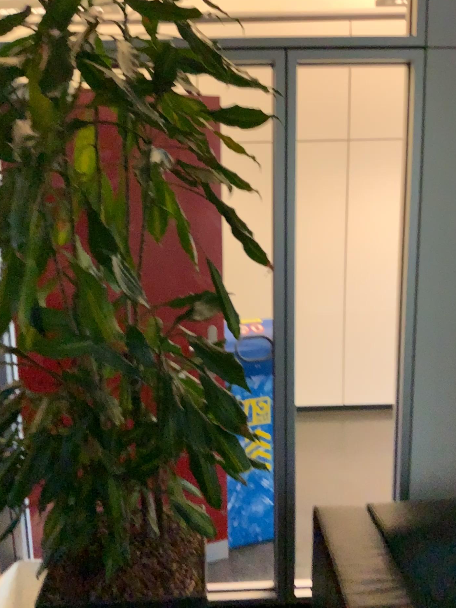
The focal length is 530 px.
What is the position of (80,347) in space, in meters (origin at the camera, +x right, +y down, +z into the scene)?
(-0.33, 0.10, 1.18)

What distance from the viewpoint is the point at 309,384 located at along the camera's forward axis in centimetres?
428

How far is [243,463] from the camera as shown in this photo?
119 cm

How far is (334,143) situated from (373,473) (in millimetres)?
2363

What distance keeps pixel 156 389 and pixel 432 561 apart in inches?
41.1

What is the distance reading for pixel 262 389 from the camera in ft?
8.44

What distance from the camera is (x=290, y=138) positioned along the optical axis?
71.1 inches

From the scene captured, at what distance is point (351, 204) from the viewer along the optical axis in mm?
4056

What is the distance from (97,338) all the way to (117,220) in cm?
30

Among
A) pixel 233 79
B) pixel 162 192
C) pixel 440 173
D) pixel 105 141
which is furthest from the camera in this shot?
pixel 440 173

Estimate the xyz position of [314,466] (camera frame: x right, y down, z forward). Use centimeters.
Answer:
(57, 106, 347)

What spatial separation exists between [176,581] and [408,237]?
4.45ft

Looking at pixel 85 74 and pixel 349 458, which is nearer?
pixel 85 74

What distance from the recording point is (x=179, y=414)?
3.40ft

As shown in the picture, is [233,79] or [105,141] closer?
[233,79]

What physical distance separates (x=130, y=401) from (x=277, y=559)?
4.36 ft

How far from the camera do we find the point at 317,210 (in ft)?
13.3

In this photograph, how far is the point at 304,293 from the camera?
415 centimetres

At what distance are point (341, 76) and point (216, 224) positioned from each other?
236 centimetres

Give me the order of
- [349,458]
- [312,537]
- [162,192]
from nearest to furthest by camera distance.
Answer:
[162,192] → [312,537] → [349,458]

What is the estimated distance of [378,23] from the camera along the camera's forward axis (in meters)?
3.61

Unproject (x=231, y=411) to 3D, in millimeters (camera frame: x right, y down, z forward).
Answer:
(6, 230, 1131)
